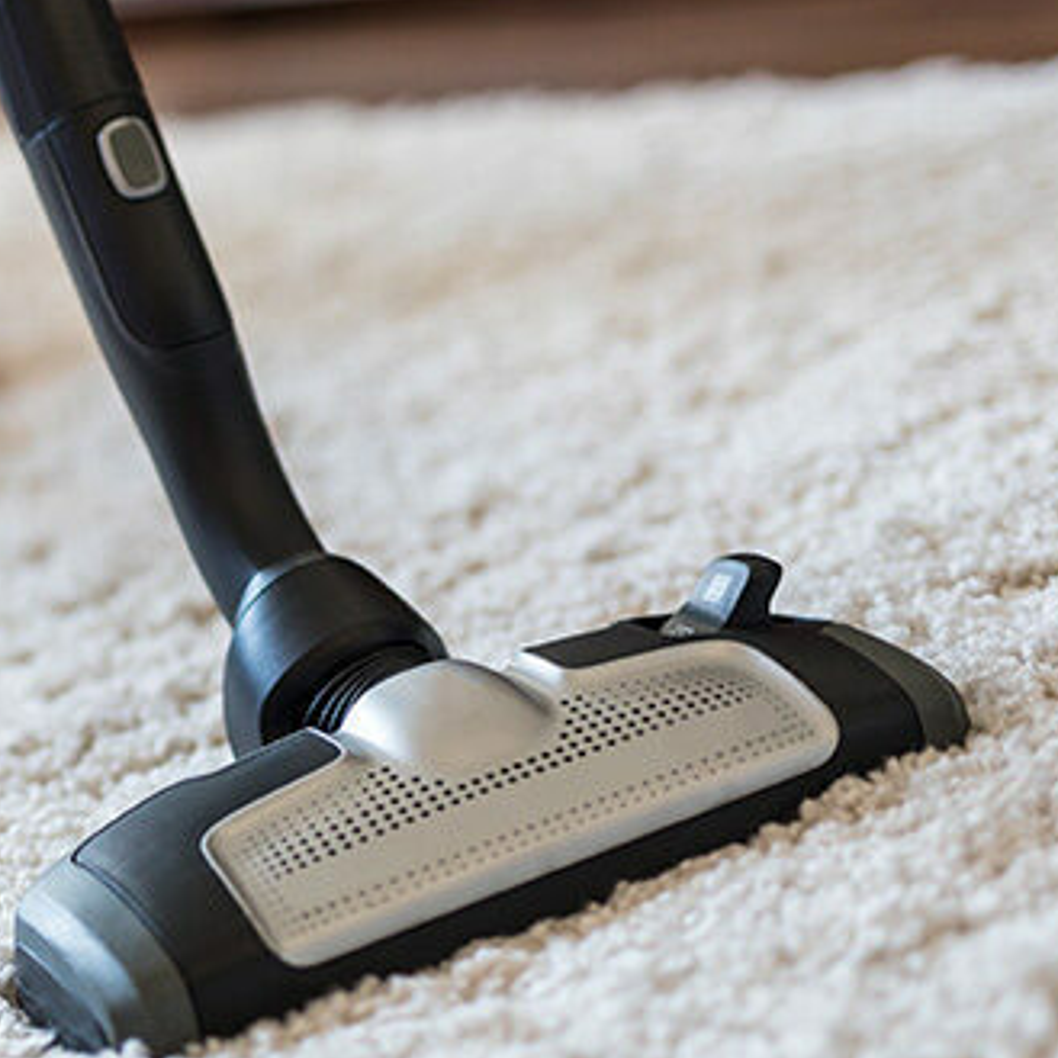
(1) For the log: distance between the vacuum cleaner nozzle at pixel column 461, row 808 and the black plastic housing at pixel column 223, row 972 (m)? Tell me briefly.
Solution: Roughly 0.082 m.
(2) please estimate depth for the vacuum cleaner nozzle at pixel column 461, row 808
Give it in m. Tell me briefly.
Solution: The vacuum cleaner nozzle at pixel column 461, row 808 sits about 1.022 m away.
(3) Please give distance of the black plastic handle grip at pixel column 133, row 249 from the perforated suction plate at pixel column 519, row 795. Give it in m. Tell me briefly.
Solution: It's about 0.236 m.
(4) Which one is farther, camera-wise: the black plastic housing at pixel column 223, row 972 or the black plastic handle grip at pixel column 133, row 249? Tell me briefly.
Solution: My answer is the black plastic handle grip.
